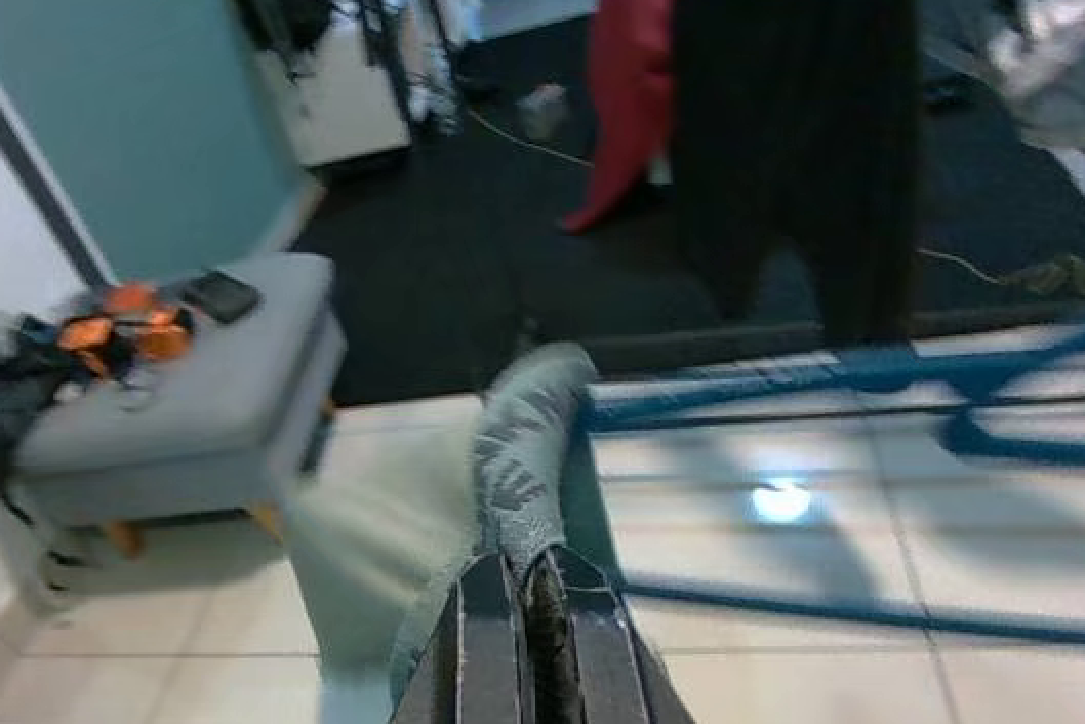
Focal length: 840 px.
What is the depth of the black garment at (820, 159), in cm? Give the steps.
True size ≈ 26.2 cm
Opposite edges: (673, 159), (915, 159)
Apparent size = 915 − 673 = 242 px
Depth = focal length × true size / apparent size = 840 × 26.2 / 242 = 90.9 cm
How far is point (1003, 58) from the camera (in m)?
0.861
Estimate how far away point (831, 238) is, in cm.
93.3
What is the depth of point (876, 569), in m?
1.102
